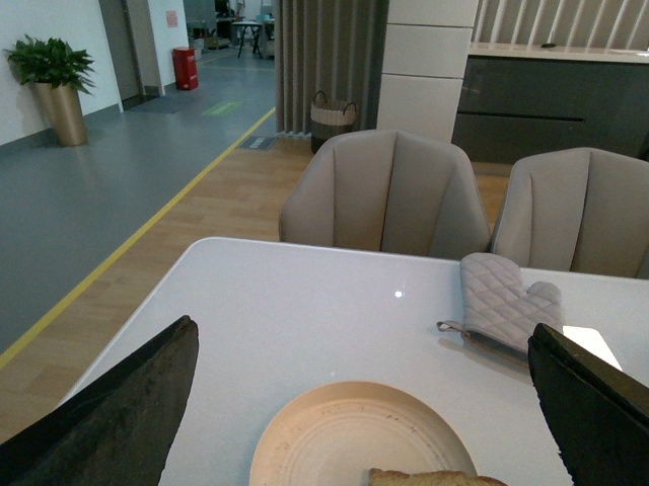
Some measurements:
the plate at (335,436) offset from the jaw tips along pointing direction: 20.3 centimeters
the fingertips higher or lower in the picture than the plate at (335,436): higher
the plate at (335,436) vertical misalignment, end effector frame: 33.2 centimeters down
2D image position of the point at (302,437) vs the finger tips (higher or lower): lower
